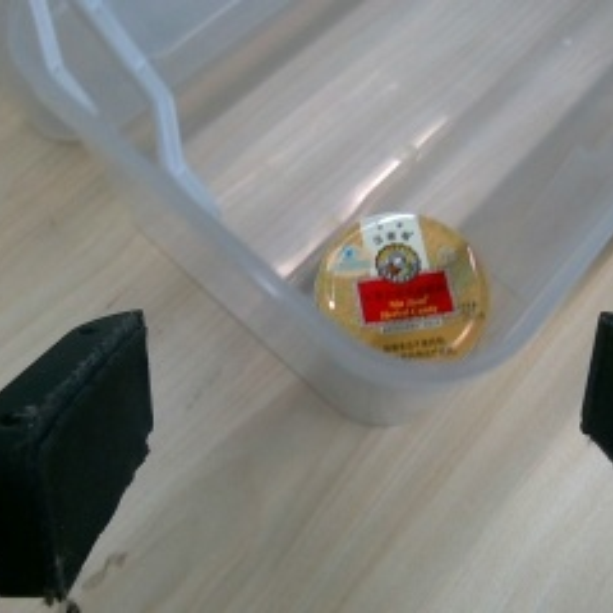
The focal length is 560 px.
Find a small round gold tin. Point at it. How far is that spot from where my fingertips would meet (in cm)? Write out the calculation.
Where the fingertips would meet: pixel (366, 343), depth: about 11.4 cm
Small round gold tin: pixel (402, 284), depth: about 22.2 cm
Forward = object depth - fingertip depth = 22.2 - 11.4 = 10.8 cm
Right of the fingertips: about 2.3 cm
Down from the fingertips: about -1.6 cm
Total distance = sqrt(forward^2 + right^2 + down^2) = sqrt(10.8^2 + 2.3^2 + (-1.6)^2) = 11.2 cm
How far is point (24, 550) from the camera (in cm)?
6.6
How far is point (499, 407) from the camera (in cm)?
23.1
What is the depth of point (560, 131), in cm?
28.3
